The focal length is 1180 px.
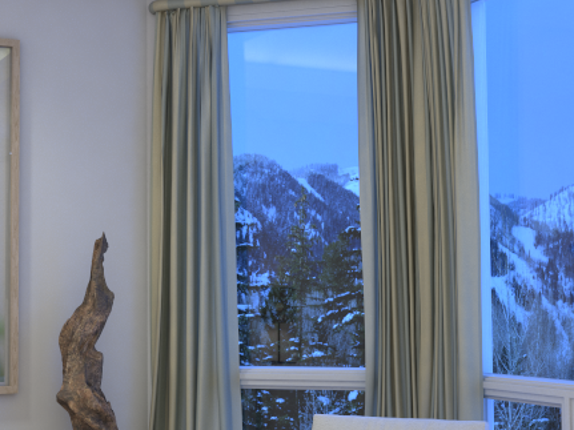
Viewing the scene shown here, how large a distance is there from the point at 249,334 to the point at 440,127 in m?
1.21

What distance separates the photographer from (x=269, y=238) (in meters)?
5.03

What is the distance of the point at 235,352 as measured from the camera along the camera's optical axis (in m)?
4.96

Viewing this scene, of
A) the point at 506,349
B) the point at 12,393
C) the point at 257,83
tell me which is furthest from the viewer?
the point at 257,83

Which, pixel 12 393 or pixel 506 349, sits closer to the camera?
pixel 506 349

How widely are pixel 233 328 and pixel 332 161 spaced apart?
0.82m

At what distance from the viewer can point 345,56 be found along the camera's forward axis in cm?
499

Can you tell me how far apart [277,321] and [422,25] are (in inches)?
53.8

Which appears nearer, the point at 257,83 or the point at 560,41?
the point at 560,41

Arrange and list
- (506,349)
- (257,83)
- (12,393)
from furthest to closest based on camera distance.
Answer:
(257,83)
(12,393)
(506,349)

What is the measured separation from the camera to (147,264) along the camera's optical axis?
201 inches

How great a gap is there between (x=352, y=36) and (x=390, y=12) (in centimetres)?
23

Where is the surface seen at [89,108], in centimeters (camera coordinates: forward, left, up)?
(503, 84, 46)

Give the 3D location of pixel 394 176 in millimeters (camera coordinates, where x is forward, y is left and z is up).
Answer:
(4806, -437, 157)

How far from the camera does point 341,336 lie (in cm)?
492

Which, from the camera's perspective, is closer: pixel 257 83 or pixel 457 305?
pixel 457 305

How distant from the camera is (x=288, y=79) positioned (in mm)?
5057

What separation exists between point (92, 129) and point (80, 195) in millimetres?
287

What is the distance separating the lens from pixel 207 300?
4937 millimetres

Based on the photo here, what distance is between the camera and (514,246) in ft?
14.4

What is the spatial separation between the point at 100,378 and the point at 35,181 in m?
0.86

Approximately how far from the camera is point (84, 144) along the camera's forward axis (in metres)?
5.00

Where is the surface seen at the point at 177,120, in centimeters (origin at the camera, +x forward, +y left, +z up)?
(501, 47, 40)
